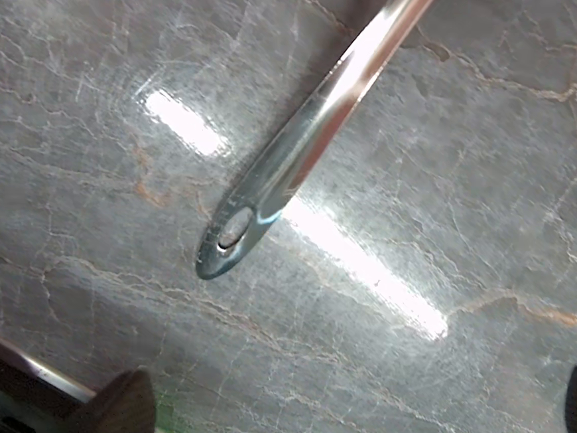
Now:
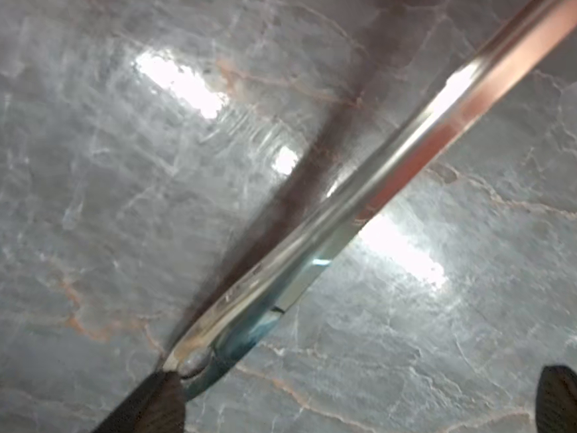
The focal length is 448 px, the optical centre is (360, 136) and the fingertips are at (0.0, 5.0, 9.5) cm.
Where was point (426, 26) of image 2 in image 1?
out of view
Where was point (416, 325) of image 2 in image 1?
[419, 198]
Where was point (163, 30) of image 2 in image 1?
out of view
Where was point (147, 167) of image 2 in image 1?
[216, 40]
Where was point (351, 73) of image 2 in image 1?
out of view
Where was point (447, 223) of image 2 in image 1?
[442, 98]
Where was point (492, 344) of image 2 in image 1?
[482, 219]
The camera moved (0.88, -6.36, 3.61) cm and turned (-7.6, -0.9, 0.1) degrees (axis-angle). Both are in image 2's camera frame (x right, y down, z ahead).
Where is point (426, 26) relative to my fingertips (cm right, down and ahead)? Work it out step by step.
Same point in image 1: out of view, so can't triangulate
Estimated depth: about 11.2 cm
Right of the camera: about 1.7 cm
Down from the camera: about -2.6 cm
Offset = (right, down, depth) - fingertips = (1.7, -2.6, 11.2) - (0.0, 5.0, 9.5) = (1.7, -7.6, 1.7) cm
If I closed now, would that point be between the fingertips? no
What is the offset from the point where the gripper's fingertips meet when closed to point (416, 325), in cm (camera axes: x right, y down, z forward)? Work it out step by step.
Same point in image 1: (419, 198)
Lens distortion: small
Without the rotation = (419, 198) rotated by (7.6, 0.9, -0.1) degrees = (426, 138)
Shift in y = 138 - 325 = -187 px
Pixels from centre = 138 - 136 = 2 px
Depth = (focal length * move down - pixels from centre * move ahead) / shift = (448 * (-6.36) - 2 * 3.61) / (-187) = (-2849.28 - 7.22) / (-187) = -2856.5 / (-187) = 15.3 cm
Right of the camera: about 1.9 cm
Down from the camera: about 6.0 cm
Offset = (right, down, depth) - fingertips = (1.9, 6.0, 15.3) - (0.0, 5.0, 9.5) = (1.9, 1.0, 5.8) cm
If I closed now, would that point be between the fingertips? no
